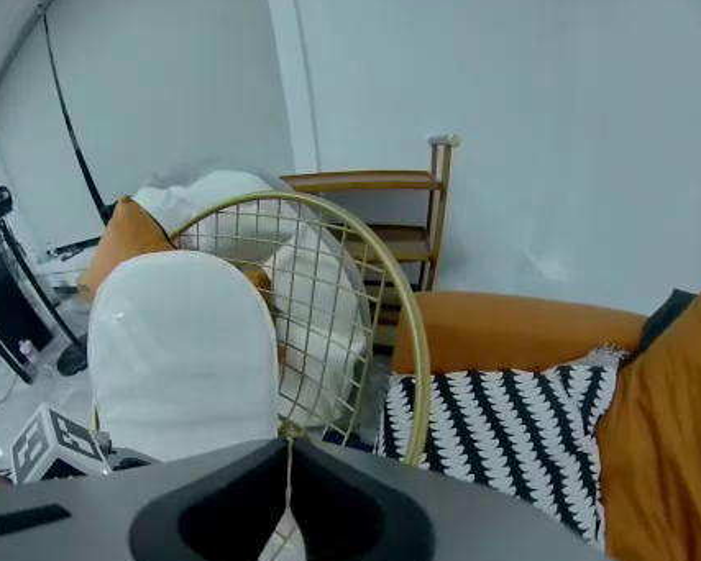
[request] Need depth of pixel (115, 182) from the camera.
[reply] Looks like 128.4 cm.
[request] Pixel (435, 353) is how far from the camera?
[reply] 46.9 cm.
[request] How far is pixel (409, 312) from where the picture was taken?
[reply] I'd estimate 22.5 cm.
